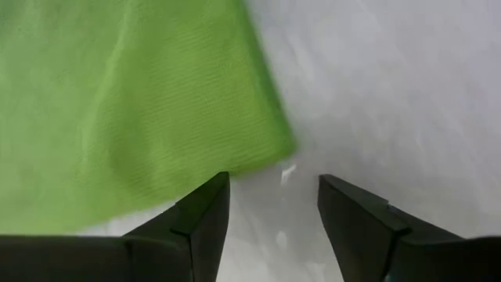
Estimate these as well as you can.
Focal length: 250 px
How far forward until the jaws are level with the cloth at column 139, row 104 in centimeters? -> 2.6 cm.
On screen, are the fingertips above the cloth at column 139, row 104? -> No.
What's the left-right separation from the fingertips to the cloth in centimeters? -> 6.5 cm left.
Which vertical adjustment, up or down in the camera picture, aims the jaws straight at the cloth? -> Up.
